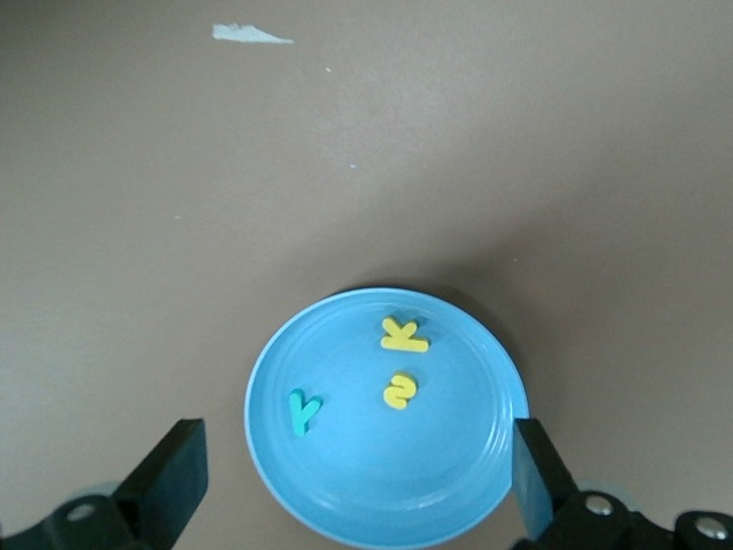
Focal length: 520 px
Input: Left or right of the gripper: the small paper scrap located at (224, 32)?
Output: left
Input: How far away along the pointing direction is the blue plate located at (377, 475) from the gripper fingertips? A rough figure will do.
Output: approximately 8 inches
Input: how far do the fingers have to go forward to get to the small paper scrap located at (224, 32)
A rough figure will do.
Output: approximately 8 inches
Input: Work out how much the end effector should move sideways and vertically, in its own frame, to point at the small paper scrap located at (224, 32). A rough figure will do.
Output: 4 inches to the left, 7 inches up
